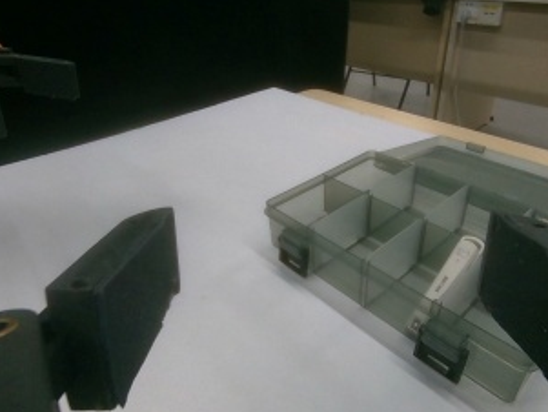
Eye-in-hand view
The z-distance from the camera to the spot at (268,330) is 24.9 centimetres.
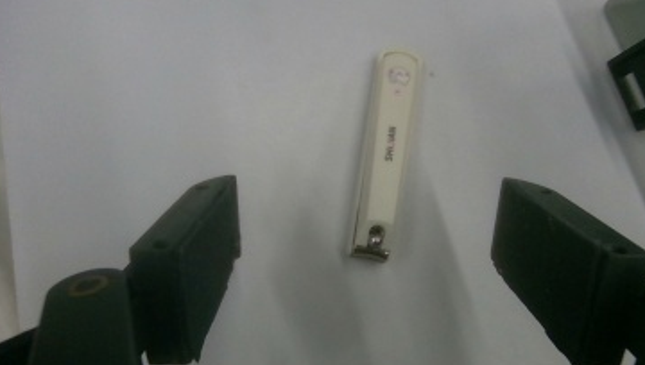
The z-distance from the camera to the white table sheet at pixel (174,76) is 13.0 centimetres.
